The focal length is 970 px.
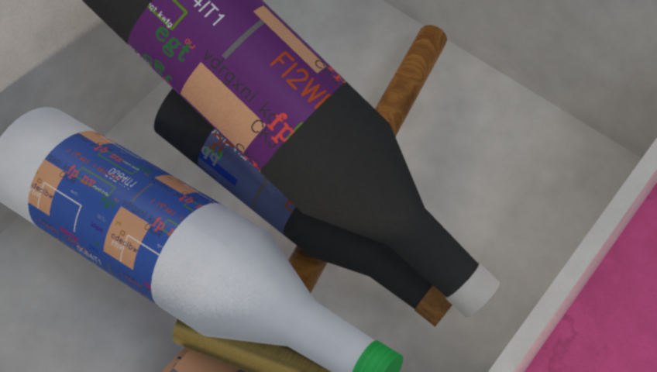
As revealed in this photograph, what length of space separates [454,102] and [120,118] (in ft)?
0.942

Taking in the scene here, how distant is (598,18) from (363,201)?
0.287m

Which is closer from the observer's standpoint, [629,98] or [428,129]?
[629,98]

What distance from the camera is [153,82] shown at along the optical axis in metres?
0.838

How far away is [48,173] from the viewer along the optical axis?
2.062 ft

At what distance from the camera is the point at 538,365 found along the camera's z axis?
0.736m

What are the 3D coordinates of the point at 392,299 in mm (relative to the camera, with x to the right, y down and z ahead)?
(50, 88, 755)

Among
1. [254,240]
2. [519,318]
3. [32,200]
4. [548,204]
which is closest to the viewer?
[254,240]

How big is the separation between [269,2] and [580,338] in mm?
406

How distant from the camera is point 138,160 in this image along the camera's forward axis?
63.9 centimetres

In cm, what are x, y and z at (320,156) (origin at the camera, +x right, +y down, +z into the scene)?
(-0.5, -1.7, 55.5)

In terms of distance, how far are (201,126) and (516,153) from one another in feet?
0.995

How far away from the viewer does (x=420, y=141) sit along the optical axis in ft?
2.710

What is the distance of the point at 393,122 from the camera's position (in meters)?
0.743

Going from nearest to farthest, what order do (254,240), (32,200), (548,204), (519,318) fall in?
(254,240) < (32,200) < (519,318) < (548,204)

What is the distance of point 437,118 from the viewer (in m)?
0.837

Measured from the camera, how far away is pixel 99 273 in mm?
760

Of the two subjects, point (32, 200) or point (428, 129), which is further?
point (428, 129)

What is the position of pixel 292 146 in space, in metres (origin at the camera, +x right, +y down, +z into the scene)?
(-0.021, -0.022, 0.556)

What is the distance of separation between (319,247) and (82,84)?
24.9 cm

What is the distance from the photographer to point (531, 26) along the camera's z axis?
0.793 m

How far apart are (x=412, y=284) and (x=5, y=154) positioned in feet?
0.923
